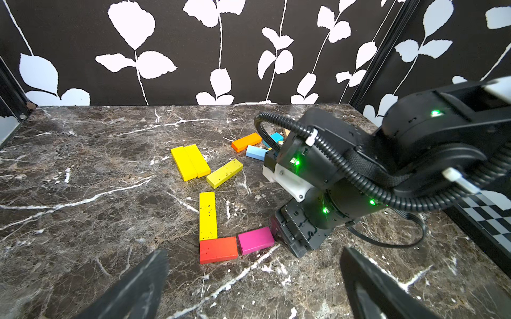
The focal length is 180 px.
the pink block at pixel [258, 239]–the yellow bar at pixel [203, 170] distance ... 184 millimeters.
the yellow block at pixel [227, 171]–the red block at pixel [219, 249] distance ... 164 millimeters.
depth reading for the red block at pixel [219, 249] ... 288 millimeters.
